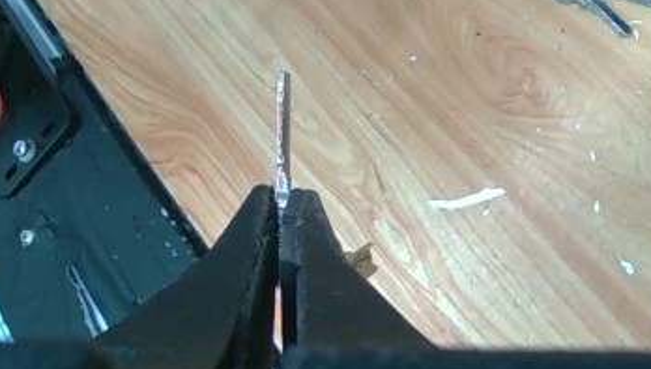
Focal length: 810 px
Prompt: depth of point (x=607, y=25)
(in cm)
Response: I'd say 33.8 cm.

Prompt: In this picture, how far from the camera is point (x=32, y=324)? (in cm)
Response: 44.8 cm from the camera.

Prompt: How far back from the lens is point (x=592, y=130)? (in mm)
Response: Somewhere near 333 mm.

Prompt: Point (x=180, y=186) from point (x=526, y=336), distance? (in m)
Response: approx 0.194 m

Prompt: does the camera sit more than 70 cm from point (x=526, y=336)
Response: No

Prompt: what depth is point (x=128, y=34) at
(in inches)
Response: Depth: 18.4 in.

